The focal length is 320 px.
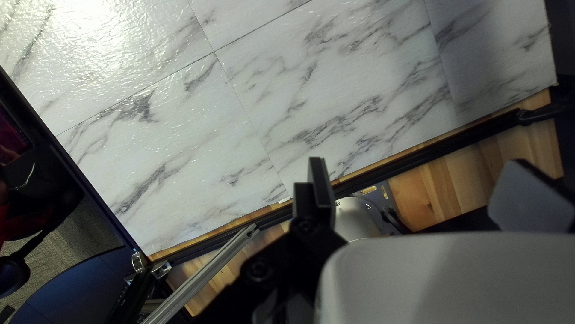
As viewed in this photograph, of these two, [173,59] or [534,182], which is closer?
[534,182]

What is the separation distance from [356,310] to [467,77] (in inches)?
21.03

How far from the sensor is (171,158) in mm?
541

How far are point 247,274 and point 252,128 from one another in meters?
0.439

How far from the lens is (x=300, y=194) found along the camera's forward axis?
129mm

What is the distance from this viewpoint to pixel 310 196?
127 mm

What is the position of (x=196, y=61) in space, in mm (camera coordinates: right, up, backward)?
(-125, 157, -484)

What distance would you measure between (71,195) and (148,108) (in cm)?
75.9

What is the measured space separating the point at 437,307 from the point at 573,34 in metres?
0.615

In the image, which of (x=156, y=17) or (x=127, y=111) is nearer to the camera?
(x=156, y=17)

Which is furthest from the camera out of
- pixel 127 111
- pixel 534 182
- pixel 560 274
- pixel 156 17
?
pixel 127 111

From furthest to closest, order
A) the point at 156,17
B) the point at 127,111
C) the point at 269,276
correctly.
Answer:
the point at 127,111 > the point at 156,17 > the point at 269,276

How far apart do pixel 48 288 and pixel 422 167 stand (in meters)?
1.031

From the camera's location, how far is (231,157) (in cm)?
54.1

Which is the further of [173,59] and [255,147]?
[255,147]

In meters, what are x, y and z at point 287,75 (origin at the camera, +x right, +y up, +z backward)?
(0.014, 0.137, -0.491)

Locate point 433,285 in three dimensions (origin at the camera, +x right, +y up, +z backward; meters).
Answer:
(0.033, -0.026, -0.067)

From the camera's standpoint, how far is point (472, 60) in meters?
0.481

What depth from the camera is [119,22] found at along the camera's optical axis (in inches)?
18.29

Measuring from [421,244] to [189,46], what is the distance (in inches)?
18.76

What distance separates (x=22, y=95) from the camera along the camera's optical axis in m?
0.505

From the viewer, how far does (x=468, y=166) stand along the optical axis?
1.805 feet

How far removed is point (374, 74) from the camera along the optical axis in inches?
19.26
